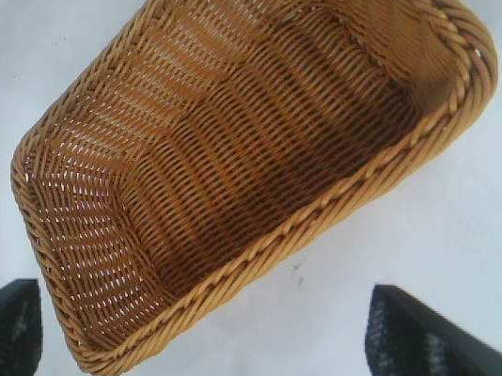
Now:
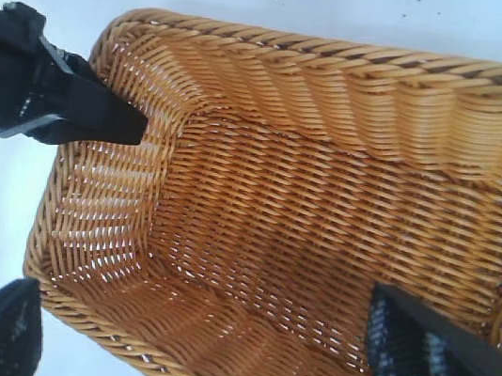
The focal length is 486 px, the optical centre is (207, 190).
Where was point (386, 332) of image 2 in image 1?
on the gripper
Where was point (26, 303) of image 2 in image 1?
on the gripper
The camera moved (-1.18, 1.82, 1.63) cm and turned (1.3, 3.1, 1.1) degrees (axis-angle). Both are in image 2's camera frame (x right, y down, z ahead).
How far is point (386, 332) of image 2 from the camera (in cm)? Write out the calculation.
Same point in image 1: it moves with the camera, so can't triangulate
Depth ≈ 11.2 cm
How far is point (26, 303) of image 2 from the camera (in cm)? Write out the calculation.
Same point in image 1: it moves with the camera, so can't triangulate
Depth ≈ 11.2 cm
